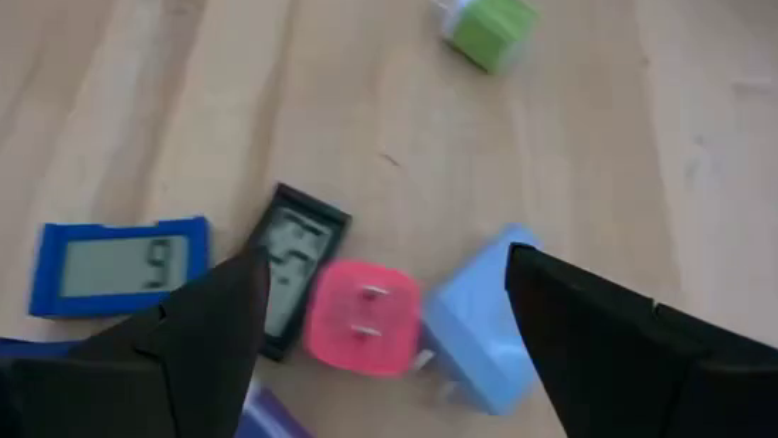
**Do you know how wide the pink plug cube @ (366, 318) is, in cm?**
3.6

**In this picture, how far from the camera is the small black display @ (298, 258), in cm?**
17.3

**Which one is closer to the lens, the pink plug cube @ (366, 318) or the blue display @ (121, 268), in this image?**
pink plug cube

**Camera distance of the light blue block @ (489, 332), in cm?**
15.7

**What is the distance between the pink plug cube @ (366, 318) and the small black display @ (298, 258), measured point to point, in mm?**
41

